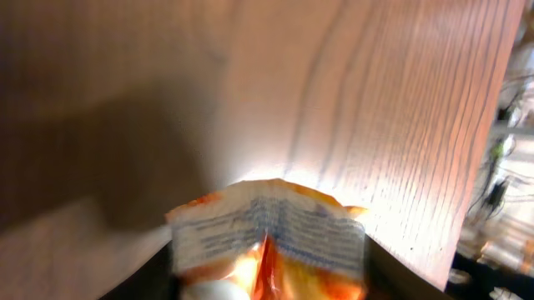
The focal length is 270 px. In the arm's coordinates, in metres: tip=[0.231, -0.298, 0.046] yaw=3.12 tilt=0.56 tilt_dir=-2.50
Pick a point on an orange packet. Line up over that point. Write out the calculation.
Orange packet: at (271, 237)
Spot straight below the gripper: (264, 248)
Gap right in the picture ≈ -0.008 m (measured parallel to the ground, though from here the point appears right of the landing spot)
Gap up in the picture ≈ 0.014 m
Picture right, in the arm's axes = (cos(yaw), sin(yaw)) = (cos(3.12), sin(3.12)) = (-1.000, 0.022)
Picture up, in the arm's axes = (-sin(yaw), cos(yaw)) = (-0.022, -1.000)
Move = gap right * picture right + gap up * picture up = -0.008 * (-1.000, 0.022) + 0.014 * (-0.022, -1.000) = (0.008, -0.014) m
Target = tip + move = (0.231, -0.298) + (0.008, -0.014) = (0.239, -0.312) m
Distance to move = sqrt(0.008^2 + (-0.014)^2) = 0.016 m
Already lined up (within 0.02 m)? 0.016 < 0.02, so yes
